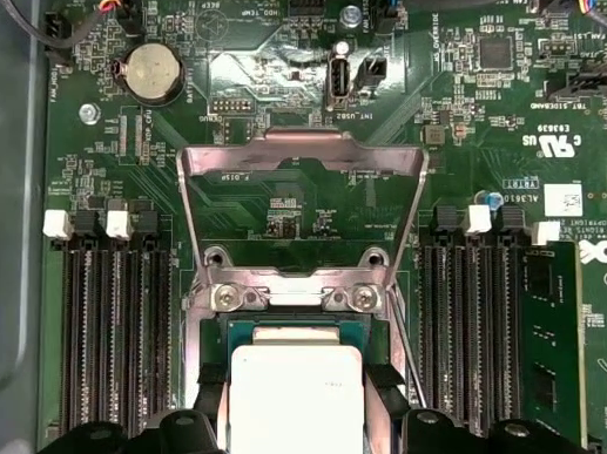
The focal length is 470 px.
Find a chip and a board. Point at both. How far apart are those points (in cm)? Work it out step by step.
Chip: at (494, 47), depth ≈ 16.6 cm
Board: at (471, 82), depth ≈ 16.6 cm
Gap across the image ≈ 1.6 cm
Depth gap = 16.6 - 16.6 = 0.0 cm
Distance = √(gap across the image² + depth gap²) = √(1.6² + 0.0²) = 1.6 cm
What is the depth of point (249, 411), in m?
0.14
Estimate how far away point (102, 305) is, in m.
0.16
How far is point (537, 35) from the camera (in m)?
0.17
